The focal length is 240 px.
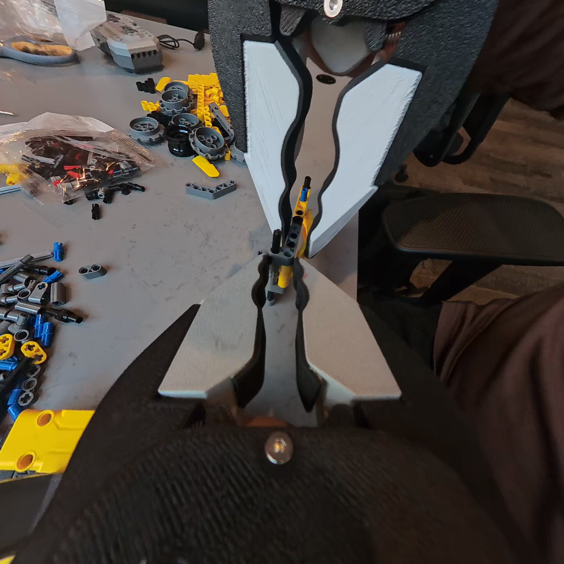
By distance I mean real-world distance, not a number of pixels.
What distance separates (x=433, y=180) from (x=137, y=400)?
180.6 cm

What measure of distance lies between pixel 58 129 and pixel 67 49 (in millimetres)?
222

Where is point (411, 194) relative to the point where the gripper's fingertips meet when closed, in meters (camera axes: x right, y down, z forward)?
(0.358, -0.225, 0.500)

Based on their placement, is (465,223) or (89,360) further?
(465,223)

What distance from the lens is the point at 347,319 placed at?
8.8 cm

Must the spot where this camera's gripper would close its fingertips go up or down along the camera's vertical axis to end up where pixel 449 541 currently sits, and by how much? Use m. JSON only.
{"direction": "down", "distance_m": 0.057}

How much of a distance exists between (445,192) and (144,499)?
5.860 feet

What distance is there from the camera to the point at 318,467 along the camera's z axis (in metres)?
0.047

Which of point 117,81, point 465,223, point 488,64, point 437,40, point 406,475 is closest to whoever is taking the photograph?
point 406,475

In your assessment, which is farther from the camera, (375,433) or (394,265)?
(394,265)

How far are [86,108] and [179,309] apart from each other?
0.302 metres

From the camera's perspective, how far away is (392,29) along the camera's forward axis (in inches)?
3.11

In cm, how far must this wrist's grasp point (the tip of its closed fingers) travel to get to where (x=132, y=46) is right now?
39.5

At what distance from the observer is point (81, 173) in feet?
0.737

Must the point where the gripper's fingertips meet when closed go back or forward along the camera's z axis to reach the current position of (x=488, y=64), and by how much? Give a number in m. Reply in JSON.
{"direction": "forward", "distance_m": 0.028}

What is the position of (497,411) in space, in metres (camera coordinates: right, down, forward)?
(0.178, 0.107, 0.195)

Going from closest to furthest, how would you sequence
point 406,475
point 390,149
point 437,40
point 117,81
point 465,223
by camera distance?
point 406,475
point 437,40
point 390,149
point 465,223
point 117,81

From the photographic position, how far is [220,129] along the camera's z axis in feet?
0.967

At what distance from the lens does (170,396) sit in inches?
2.50

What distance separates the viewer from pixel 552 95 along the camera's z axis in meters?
0.195

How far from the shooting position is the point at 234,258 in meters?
0.210

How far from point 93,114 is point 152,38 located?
154 mm

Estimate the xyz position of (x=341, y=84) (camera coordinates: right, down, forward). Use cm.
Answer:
(10.1, -33.9, 40.5)

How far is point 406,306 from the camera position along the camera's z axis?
0.304 metres

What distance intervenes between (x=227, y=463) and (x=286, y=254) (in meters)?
0.113

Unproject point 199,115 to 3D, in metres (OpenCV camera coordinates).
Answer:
(-0.100, -0.202, 0.286)
